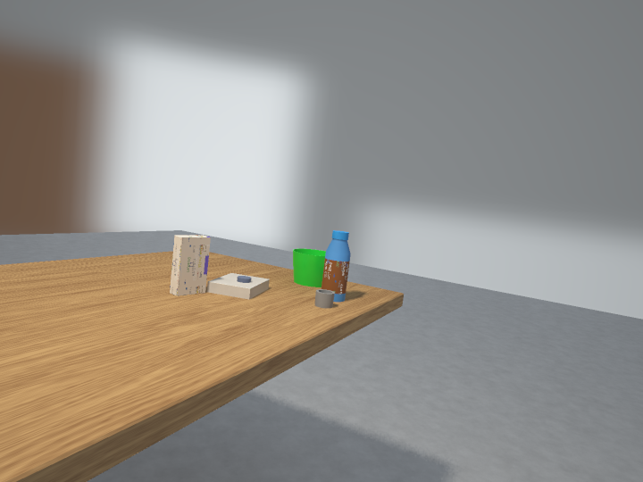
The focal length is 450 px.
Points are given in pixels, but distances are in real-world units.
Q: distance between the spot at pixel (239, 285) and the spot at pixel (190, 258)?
Roughly 95 mm.
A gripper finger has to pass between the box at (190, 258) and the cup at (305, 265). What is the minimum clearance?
Roughly 212 mm.
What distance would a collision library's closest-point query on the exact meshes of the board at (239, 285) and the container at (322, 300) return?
Roughly 103 mm.
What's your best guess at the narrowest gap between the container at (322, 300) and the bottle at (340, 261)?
Roughly 25 mm.
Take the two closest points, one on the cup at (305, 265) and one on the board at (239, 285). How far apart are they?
Roughly 87 mm.
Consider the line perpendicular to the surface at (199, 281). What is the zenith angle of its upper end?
Roughly 90 deg.
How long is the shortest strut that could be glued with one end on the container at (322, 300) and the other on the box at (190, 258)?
Roughly 185 mm.
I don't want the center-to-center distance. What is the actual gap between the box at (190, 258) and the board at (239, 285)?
Roughly 6 mm.
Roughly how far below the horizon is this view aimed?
Roughly 6 deg.
